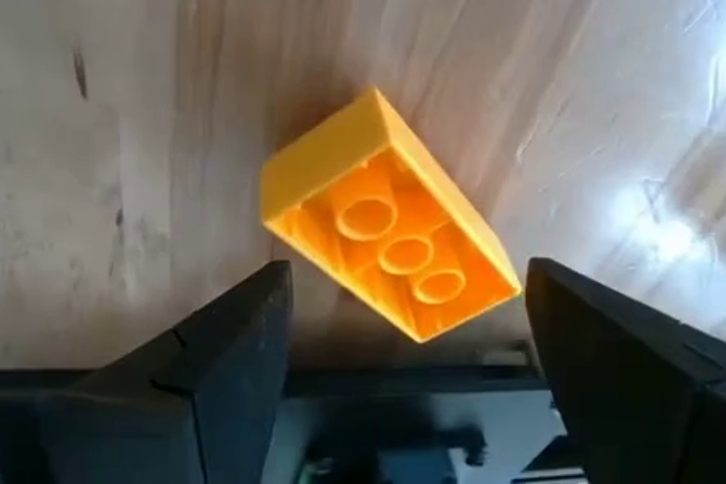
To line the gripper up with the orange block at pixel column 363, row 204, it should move 1.1 cm to the left and 1.3 cm up.
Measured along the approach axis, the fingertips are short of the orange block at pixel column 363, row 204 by 0.9 cm.
